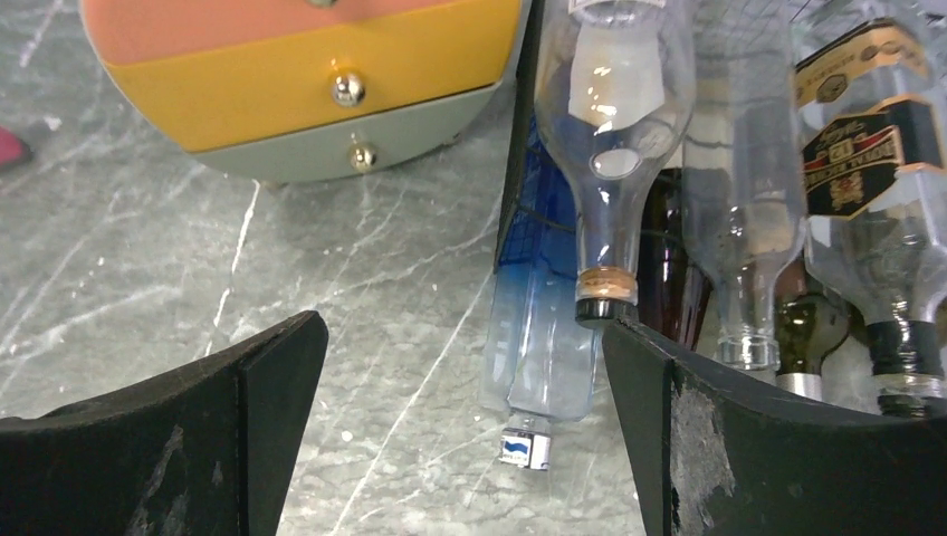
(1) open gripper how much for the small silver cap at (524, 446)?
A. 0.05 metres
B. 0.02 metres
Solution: B.
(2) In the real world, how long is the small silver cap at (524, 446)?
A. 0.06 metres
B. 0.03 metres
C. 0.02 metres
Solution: B.
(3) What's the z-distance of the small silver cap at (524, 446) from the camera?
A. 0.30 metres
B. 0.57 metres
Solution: A.
